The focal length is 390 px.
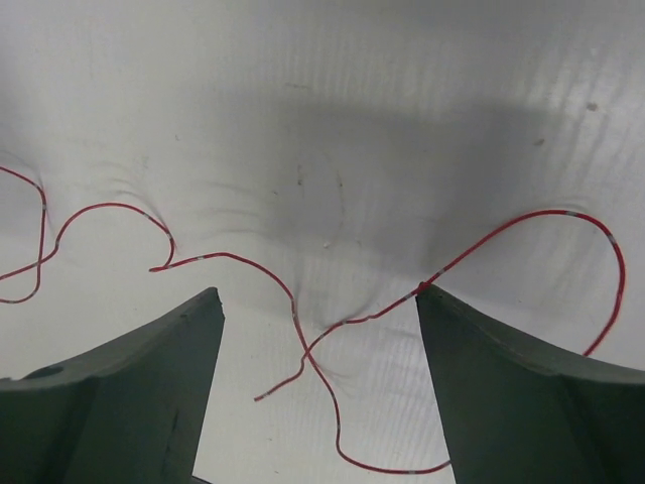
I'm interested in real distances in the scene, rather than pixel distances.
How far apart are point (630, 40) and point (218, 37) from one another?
0.454ft

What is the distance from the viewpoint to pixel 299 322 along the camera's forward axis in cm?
19.4

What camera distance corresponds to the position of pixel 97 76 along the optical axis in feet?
0.57

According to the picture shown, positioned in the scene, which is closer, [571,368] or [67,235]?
[571,368]

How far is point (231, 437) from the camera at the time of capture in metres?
0.25

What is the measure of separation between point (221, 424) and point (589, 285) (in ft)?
0.70

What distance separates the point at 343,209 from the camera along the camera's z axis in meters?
0.16

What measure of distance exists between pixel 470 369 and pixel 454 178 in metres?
0.07

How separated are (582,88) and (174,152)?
159mm

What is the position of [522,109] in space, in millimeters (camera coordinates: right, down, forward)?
(67, -46, 130)

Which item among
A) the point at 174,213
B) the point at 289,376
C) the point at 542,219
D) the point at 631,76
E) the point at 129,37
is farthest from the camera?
the point at 289,376

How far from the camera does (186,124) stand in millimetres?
170

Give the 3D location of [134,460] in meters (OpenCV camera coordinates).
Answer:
(-0.038, 0.044, 0.080)

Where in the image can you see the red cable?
(242, 258)

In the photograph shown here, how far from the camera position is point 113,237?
0.21m

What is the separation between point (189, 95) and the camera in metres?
0.16

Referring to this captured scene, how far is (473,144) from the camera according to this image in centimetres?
13.9

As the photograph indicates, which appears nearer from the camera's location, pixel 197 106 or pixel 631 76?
pixel 631 76
